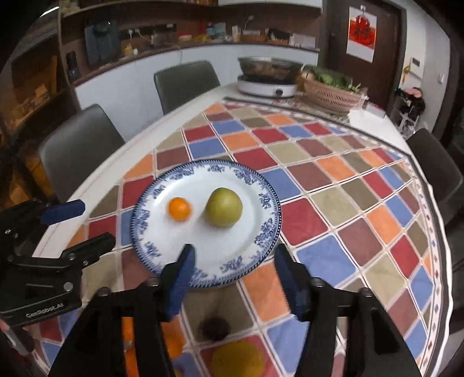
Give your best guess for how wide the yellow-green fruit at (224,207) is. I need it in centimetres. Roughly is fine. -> 4 cm
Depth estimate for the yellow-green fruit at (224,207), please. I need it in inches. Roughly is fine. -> 8 in
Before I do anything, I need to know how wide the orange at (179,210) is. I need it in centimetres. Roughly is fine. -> 3 cm
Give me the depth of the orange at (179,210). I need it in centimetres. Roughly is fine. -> 23 cm
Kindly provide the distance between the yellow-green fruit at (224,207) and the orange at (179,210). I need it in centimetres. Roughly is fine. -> 7 cm
